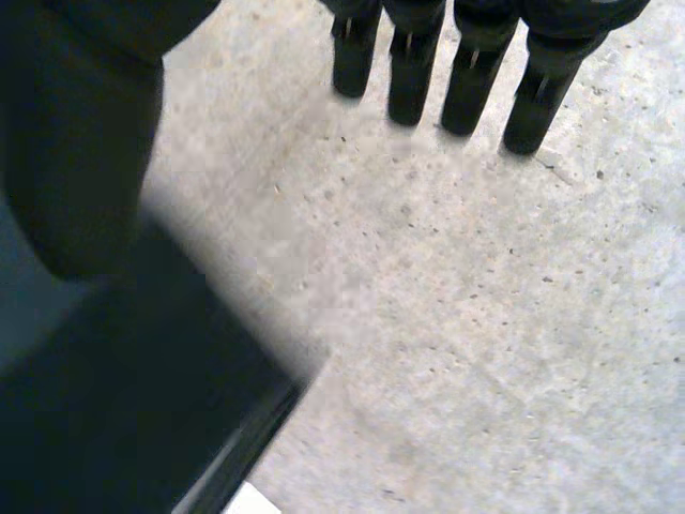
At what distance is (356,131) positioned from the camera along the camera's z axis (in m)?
0.573

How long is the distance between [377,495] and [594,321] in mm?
357

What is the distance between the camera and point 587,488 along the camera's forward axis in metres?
0.523

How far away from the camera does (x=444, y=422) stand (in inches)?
21.27

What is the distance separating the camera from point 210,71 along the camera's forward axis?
1.943 feet

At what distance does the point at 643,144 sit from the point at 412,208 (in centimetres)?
31.3

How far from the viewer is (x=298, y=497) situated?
54.3cm

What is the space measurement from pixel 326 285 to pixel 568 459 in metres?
0.377

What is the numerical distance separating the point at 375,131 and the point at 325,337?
28.5 centimetres

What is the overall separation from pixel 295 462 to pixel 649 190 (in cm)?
58.0

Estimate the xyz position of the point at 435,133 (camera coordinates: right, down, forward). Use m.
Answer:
(0.129, -0.161, 0.566)

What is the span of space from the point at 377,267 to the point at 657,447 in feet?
1.357

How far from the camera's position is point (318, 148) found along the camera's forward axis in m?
0.575

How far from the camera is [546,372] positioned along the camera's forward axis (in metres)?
0.536

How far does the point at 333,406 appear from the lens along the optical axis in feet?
1.803

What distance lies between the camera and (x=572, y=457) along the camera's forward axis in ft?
1.728

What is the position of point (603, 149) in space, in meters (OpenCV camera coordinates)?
(0.348, -0.137, 0.551)

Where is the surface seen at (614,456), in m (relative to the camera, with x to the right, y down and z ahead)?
(0.346, 0.255, 0.523)
